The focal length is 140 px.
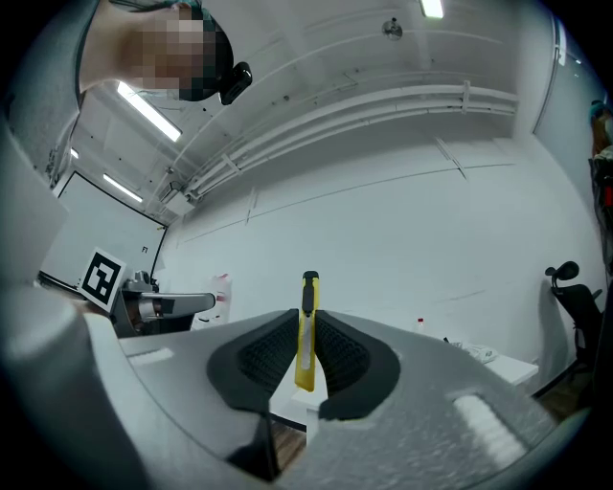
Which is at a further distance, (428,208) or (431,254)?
(428,208)

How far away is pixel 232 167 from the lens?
1647 mm

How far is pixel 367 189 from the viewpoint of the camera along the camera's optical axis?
1192 millimetres

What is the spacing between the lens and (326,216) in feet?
4.157

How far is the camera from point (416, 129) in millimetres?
1215

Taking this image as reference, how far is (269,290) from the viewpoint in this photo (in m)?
1.225

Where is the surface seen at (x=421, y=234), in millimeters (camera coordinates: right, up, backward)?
(801, 51, -860)

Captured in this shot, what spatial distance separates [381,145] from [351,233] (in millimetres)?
1136

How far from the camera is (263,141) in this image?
133.8 cm

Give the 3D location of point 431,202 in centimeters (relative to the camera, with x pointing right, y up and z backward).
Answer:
(95.7, 30.8, -89.6)

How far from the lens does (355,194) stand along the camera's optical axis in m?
1.222

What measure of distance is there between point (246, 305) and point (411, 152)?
88.00 inches

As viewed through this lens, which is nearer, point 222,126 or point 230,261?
point 230,261

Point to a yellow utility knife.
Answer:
[306,331]

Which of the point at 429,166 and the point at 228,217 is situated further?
the point at 228,217

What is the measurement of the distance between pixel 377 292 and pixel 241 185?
2.455 m

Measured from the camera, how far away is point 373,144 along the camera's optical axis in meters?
1.387

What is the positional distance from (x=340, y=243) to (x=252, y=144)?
4.675 feet
